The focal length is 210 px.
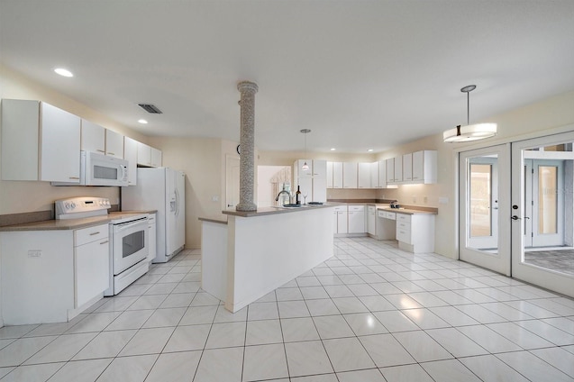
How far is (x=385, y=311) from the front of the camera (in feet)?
8.03

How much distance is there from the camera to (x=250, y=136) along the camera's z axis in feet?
8.57

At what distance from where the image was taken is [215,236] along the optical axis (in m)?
2.75

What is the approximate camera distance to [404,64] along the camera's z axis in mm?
2168

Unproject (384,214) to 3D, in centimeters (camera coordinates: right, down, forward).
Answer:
(262, 65, 578)

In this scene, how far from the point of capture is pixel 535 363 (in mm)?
1707

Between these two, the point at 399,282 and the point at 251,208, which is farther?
the point at 399,282

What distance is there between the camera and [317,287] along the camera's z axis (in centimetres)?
307

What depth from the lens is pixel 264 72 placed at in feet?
7.62

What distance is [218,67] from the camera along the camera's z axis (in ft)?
7.30

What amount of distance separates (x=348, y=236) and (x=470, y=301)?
3.92 m

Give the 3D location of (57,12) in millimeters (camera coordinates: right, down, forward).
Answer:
(-1679, -1306, 1570)

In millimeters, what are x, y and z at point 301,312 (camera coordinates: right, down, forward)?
(163, 1378, 2435)

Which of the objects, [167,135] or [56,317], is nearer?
[56,317]

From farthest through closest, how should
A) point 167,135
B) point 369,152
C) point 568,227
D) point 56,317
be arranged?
point 369,152 > point 167,135 > point 568,227 > point 56,317

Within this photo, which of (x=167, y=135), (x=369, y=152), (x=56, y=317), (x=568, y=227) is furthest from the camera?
(x=369, y=152)

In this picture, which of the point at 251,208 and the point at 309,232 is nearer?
the point at 251,208

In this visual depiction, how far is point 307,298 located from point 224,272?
1106 mm

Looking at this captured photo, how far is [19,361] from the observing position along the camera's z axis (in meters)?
1.72

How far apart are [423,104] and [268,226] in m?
2.87

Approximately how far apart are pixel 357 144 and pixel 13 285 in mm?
6332

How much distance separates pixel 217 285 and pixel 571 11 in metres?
4.04

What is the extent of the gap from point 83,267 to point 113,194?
197 cm
